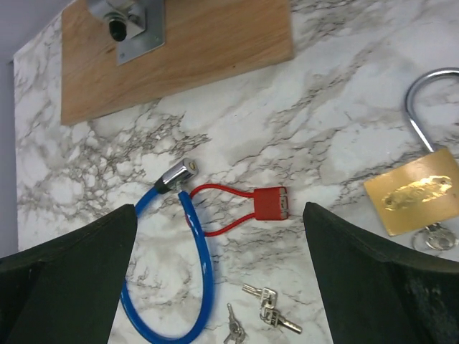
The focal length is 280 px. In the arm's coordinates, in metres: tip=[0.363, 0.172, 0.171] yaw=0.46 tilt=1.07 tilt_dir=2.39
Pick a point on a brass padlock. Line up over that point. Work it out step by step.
Brass padlock: pixel (414, 196)
Spot straight below the gripper: (311, 204)
Error right in the image ≈ 0.088 m
Error up in the image ≈ 0.007 m
Image right, in the arm's axes = (cos(yaw), sin(yaw)) = (cos(0.46), sin(0.46)) = (0.896, 0.444)
Image up, in the arm's axes = (-sin(yaw), cos(yaw)) = (-0.444, 0.896)
Move = error right × image right + error up × image up = 0.088 × (0.896, 0.444) + 0.007 × (-0.444, 0.896) = (0.076, 0.045) m
New position = tip + move = (0.363, 0.172) + (0.076, 0.045) = (0.439, 0.217) m
Distance to move = √(0.076² + 0.045²) = 0.088 m
Lined up to begin with (within 0.02 m)? 0.088 ≥ 0.02, so no
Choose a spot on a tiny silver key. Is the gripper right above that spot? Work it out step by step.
Tiny silver key: pixel (267, 295)
Spot straight below the gripper: (311, 204)
Error right in the image ≈ -0.052 m
Error up in the image ≈ -0.096 m
Image right, in the arm's axes = (cos(yaw), sin(yaw)) = (cos(0.46), sin(0.46)) = (0.896, 0.444)
Image up, in the arm's axes = (-sin(yaw), cos(yaw)) = (-0.444, 0.896)
Move = error right × image right + error up × image up = -0.052 × (0.896, 0.444) + (-0.096) × (-0.444, 0.896) = (-0.004, -0.109) m
New position = tip + move = (0.363, 0.172) + (-0.004, -0.109) = (0.359, 0.063) m
Distance to move = √((-0.004)² + (-0.109)²) = 0.109 m
Lined up (within 0.02 m)? 0.109 ≥ 0.02, so no
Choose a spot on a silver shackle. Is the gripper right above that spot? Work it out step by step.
Silver shackle: pixel (442, 73)
Spot straight below the gripper: (311, 204)
Error right in the image ≈ 0.114 m
Error up in the image ≈ 0.106 m
Image right, in the arm's axes = (cos(yaw), sin(yaw)) = (cos(0.46), sin(0.46)) = (0.896, 0.444)
Image up, in the arm's axes = (-sin(yaw), cos(yaw)) = (-0.444, 0.896)
Move = error right × image right + error up × image up = 0.114 × (0.896, 0.444) + 0.106 × (-0.444, 0.896) = (0.055, 0.146) m
New position = tip + move = (0.363, 0.172) + (0.055, 0.146) = (0.418, 0.318) m
Distance to move = √(0.055² + 0.146²) = 0.156 m
Lined up (within 0.02 m)? 0.156 ≥ 0.02, so no
